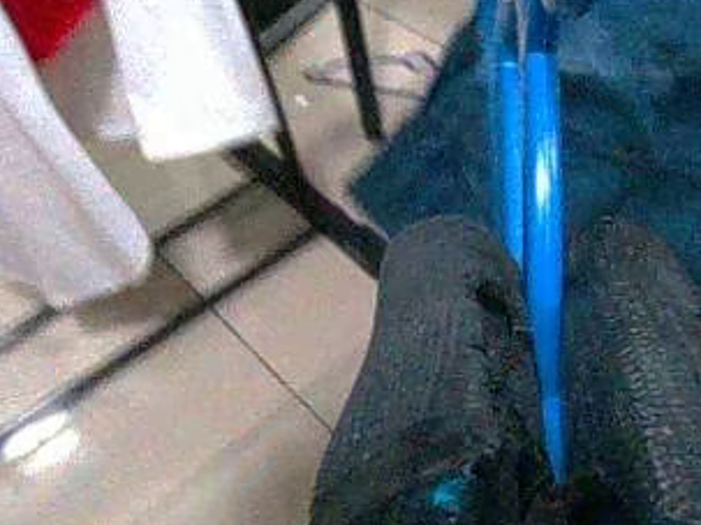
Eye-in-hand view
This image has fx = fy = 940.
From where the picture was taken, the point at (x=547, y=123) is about 9 cm away.
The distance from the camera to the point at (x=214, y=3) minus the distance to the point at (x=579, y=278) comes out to 82 cm.
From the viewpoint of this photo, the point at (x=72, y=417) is 110 cm away.
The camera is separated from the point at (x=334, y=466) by 7 cm.
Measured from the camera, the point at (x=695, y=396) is 6 cm away.
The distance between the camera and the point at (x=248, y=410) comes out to 104 cm.
